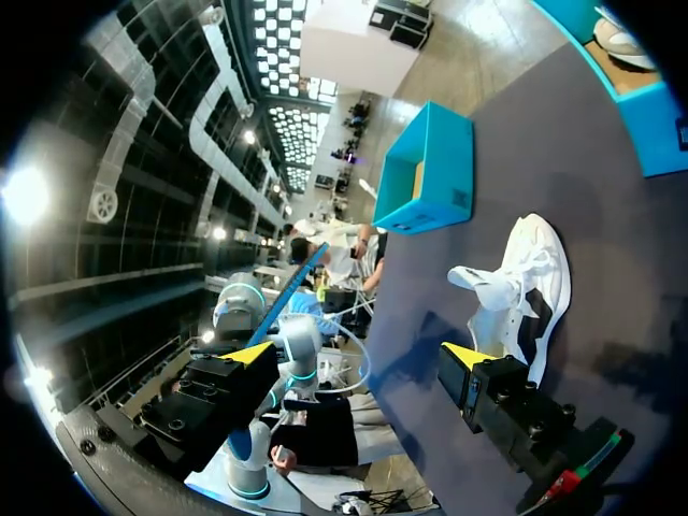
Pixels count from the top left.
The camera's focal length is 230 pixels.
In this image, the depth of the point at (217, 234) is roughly 656 cm.
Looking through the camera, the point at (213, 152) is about 495 cm away.
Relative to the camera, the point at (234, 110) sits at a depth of 515 cm.
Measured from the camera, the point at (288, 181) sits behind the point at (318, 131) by 104 cm.
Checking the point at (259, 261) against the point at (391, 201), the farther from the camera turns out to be the point at (259, 261).
